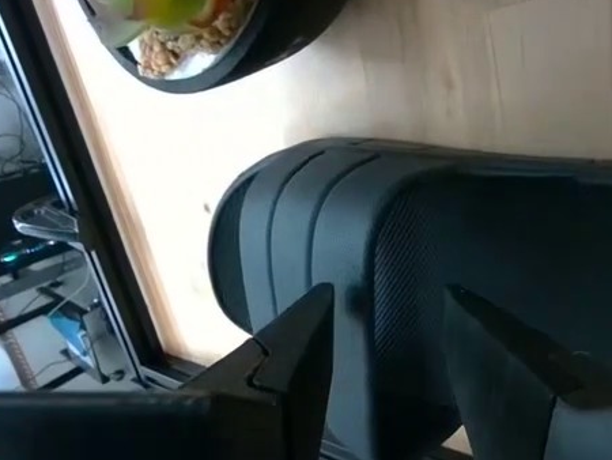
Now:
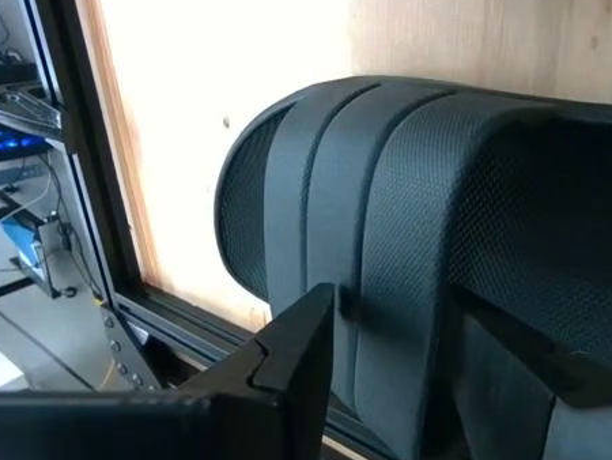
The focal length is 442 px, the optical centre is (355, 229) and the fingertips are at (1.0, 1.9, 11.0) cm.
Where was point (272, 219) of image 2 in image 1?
[248, 271]
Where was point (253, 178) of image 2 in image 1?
[231, 241]
